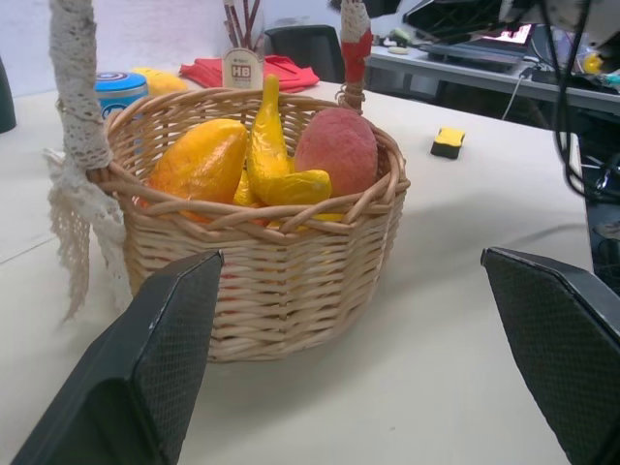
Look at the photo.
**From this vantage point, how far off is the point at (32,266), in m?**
Looks like 0.268 m.

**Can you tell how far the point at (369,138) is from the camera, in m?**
The point at (369,138) sits about 0.261 m away.

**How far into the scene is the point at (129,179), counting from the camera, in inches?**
The depth is 6.8 in.

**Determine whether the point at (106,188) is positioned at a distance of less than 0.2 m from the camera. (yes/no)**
Yes.

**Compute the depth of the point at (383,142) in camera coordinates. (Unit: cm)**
27.5 cm or so.

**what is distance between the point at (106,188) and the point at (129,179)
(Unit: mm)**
It's about 11 mm.

